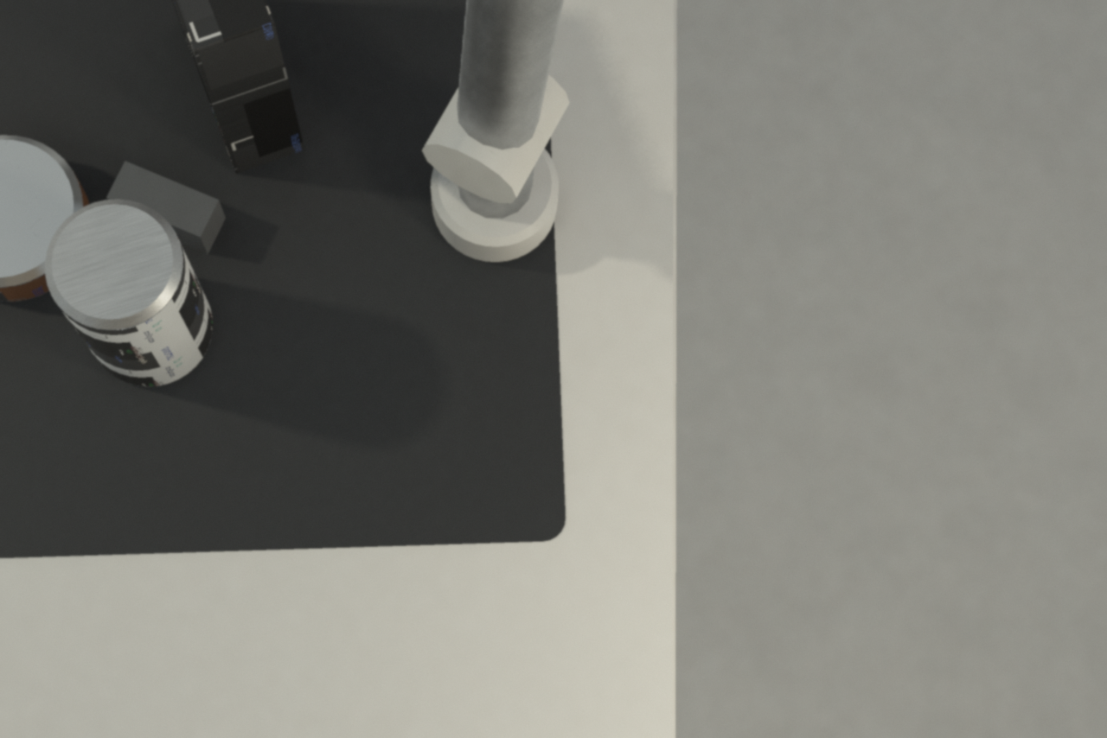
the can @ (130, 291) real width = 0.063 m
